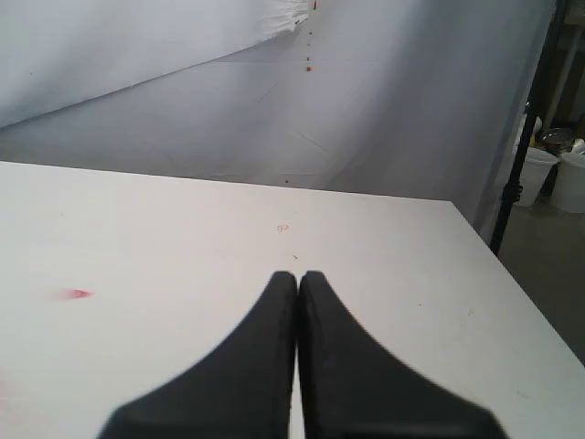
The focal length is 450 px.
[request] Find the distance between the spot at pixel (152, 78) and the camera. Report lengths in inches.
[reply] It's about 35.1 in away.
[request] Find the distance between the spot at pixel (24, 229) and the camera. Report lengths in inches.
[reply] It's about 20.4 in away.
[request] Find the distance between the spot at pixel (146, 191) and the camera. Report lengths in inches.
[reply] It's about 25.1 in away.
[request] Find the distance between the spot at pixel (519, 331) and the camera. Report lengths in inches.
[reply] It's about 18.0 in away.
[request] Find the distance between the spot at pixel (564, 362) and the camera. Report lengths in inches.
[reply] It's about 16.6 in away.
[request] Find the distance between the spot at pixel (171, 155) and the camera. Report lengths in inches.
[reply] It's about 38.1 in away.
